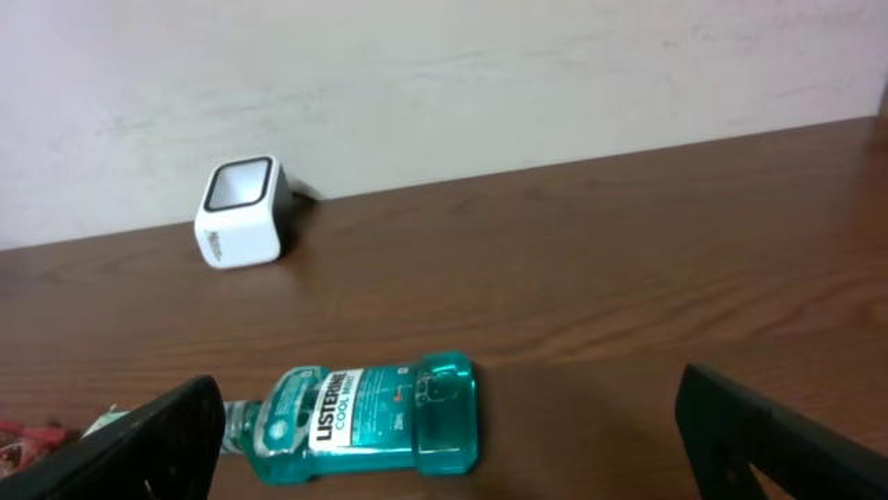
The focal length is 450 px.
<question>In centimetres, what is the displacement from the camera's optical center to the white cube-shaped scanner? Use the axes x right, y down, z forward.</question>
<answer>(-20.6, -2.7, 46.7)</answer>
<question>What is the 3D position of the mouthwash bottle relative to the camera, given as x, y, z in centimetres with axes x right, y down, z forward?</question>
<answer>(-3.3, 9.5, 25.1)</answer>
